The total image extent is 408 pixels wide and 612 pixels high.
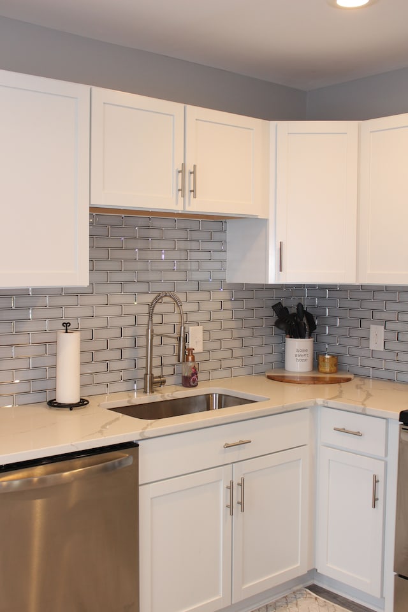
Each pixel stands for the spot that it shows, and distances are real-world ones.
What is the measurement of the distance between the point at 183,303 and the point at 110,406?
26.9 inches

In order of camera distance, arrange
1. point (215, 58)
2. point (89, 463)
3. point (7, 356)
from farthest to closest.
point (215, 58) > point (7, 356) > point (89, 463)

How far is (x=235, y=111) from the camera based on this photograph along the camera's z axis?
10.7 ft

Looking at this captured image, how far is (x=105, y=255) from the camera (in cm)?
281

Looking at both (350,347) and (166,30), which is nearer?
(166,30)

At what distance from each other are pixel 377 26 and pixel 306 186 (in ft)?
2.46

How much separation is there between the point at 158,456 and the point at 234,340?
1.18m

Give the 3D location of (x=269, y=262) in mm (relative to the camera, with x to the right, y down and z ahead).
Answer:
(317, -209, 3049)

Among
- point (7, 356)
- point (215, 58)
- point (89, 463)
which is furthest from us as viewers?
point (215, 58)

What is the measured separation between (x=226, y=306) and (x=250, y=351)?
308 mm

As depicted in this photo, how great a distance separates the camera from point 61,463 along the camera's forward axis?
202cm

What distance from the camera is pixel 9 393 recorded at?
2.55 m

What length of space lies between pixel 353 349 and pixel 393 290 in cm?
42

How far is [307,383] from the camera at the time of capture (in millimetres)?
3141

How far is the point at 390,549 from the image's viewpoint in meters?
2.59

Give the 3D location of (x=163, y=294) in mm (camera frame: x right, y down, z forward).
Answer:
(-186, -51, 2883)

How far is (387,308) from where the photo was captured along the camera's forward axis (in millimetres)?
3250

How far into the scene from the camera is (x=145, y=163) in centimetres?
254

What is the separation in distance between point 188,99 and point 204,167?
0.53 metres

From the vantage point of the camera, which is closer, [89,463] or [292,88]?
[89,463]

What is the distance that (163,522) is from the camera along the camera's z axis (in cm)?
231

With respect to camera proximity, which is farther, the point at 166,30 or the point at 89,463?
the point at 166,30

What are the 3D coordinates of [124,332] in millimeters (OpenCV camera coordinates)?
(-367, 122, 2900)
